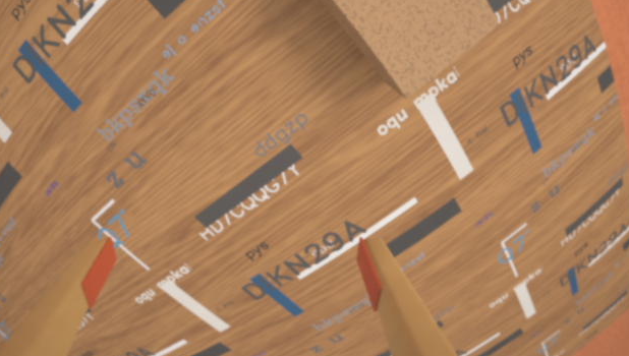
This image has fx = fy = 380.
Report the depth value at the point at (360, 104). About 35.8 cm.
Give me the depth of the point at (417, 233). About 44.1 cm.
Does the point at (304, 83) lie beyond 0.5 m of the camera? No.
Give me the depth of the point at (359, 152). About 38.1 cm.
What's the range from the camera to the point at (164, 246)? About 40.5 cm.
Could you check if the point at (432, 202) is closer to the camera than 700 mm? Yes.
